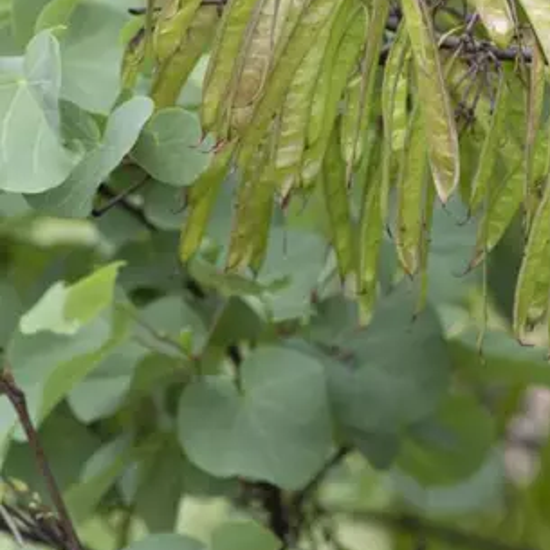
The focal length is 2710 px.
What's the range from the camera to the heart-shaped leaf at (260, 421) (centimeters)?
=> approximately 111.9 cm
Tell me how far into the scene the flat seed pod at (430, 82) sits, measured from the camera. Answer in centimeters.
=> approximately 88.0 cm
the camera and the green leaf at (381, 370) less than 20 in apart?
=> no
